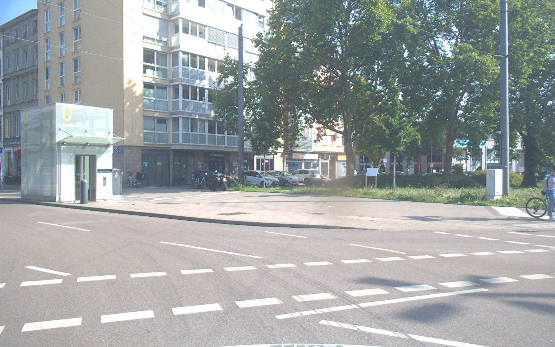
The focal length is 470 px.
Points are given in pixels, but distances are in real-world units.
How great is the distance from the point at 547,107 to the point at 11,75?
52.6 meters

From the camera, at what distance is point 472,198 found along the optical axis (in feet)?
55.0

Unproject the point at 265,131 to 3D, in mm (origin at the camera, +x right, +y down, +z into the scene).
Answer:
(-1085, -2405, 29959)

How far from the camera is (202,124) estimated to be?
42.3 m

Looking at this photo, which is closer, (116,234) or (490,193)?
(116,234)

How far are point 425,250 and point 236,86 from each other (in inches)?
1174

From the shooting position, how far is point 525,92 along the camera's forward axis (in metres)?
34.3

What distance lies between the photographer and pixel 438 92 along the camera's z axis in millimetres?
38642

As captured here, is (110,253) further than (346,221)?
No

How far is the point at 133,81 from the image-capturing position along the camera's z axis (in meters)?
38.2

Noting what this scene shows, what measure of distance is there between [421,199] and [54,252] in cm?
1526

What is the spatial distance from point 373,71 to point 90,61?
80.0 feet

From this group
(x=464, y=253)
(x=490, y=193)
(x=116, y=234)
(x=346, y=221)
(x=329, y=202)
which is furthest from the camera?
(x=490, y=193)

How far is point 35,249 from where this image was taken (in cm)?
737

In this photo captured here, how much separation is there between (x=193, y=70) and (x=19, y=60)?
2274 cm

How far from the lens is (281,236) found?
30.3ft

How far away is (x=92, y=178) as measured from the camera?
2242 centimetres

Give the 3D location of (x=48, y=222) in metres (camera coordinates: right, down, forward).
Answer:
(-5.78, 1.21, 11.55)

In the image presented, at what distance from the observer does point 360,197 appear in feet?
67.2

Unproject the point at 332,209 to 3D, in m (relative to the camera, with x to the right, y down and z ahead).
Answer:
(1.72, 1.24, 15.77)

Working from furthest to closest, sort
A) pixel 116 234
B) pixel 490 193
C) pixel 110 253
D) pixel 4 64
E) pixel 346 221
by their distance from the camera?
pixel 4 64 > pixel 490 193 > pixel 346 221 > pixel 116 234 > pixel 110 253

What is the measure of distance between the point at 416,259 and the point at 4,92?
5806cm

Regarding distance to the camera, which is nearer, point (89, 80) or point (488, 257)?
point (488, 257)
